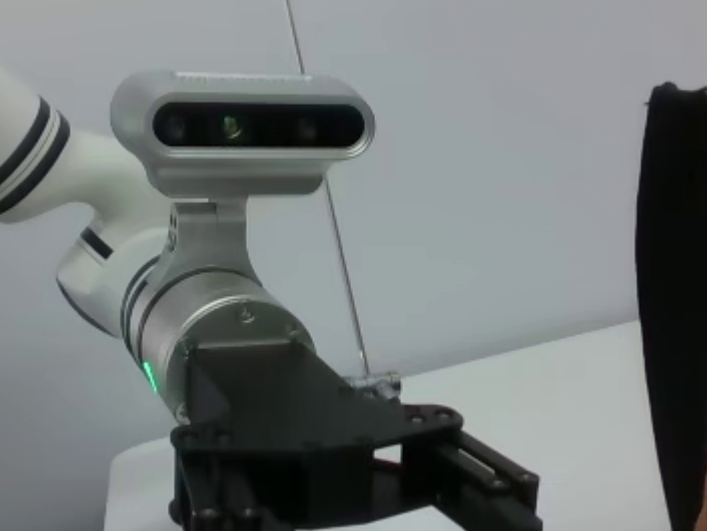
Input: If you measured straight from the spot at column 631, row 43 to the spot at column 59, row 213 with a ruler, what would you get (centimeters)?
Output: 41.2 cm
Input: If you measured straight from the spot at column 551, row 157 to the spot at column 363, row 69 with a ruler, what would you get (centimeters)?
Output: 14.8 cm
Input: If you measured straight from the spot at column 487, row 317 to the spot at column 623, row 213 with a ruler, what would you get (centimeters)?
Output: 12.2 cm
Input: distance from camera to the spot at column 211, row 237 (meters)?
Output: 0.528 m
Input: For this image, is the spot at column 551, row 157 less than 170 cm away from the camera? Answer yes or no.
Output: yes
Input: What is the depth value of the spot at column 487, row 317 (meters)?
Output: 0.871 m
